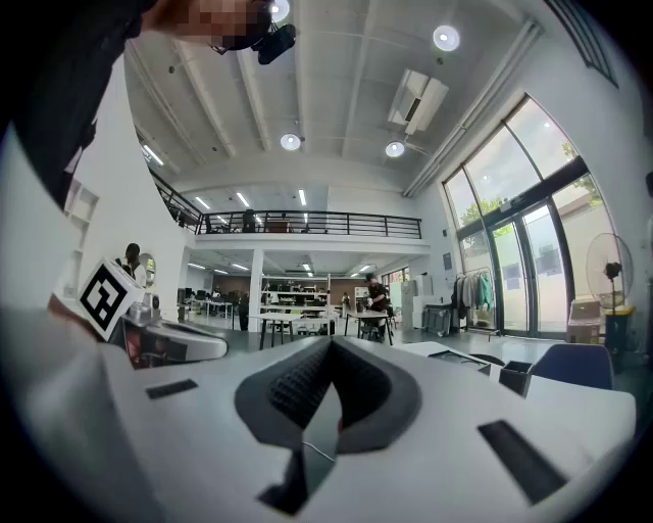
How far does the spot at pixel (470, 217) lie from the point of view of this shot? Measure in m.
3.226 metres
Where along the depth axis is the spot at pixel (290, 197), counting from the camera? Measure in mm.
6781 millimetres
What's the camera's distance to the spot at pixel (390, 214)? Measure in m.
5.213 metres
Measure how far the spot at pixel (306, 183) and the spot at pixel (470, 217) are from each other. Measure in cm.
529.1 centimetres
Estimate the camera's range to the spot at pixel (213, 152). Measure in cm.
442.9 centimetres
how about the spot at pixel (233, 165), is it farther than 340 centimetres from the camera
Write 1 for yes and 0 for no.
1
